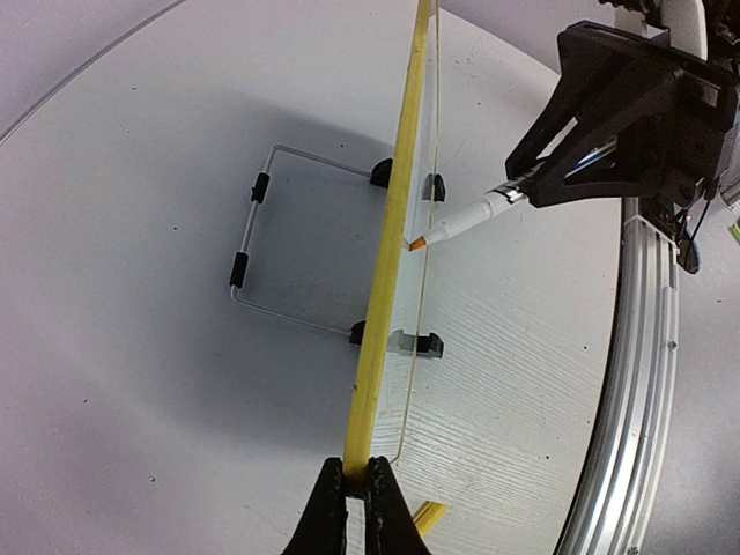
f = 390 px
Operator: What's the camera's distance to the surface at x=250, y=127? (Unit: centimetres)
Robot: 37 centimetres
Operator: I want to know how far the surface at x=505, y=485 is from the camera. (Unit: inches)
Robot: 11 inches
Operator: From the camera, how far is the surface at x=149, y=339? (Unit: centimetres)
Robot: 27 centimetres
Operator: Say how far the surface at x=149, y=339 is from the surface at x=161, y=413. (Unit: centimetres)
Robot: 6 centimetres
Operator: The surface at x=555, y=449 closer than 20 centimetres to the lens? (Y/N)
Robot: N
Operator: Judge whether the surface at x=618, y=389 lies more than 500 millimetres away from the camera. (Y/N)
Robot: N
